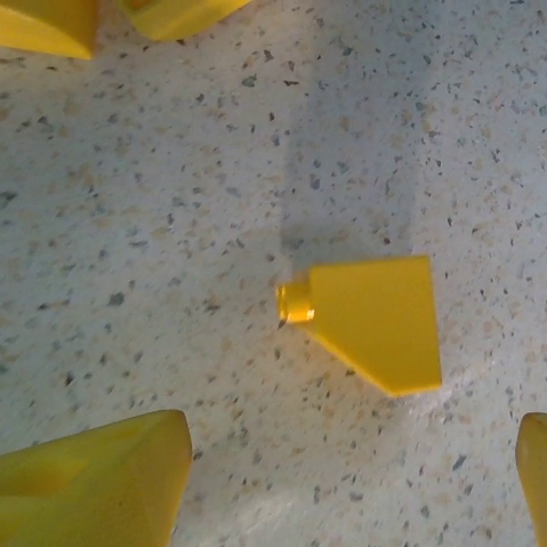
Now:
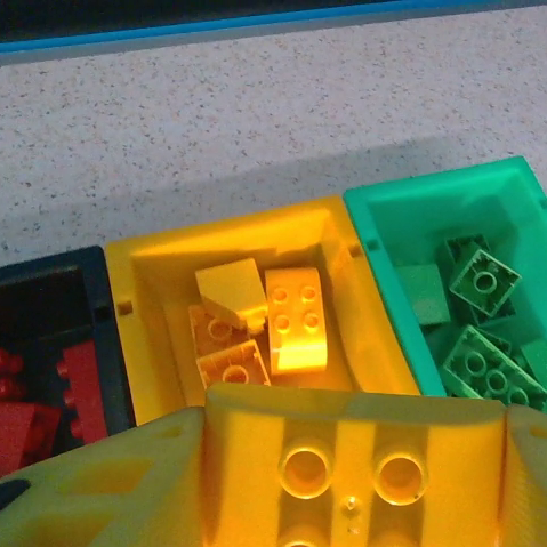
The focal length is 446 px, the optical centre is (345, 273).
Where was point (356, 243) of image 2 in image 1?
out of view
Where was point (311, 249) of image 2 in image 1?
out of view
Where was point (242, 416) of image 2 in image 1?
moved
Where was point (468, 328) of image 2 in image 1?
out of view
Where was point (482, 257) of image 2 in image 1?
out of view
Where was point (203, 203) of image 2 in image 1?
out of view
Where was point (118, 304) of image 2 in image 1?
out of view
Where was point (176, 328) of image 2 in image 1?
out of view
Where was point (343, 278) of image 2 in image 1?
out of view
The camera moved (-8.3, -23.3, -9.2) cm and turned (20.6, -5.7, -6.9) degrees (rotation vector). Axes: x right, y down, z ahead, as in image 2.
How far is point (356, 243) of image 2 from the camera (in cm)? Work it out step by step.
Match in image 1: out of view, so can't triangulate
Estimated depth ≈ 23.1 cm
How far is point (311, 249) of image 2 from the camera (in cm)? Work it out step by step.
Match in image 1: out of view, so can't triangulate
Estimated depth ≈ 25.2 cm
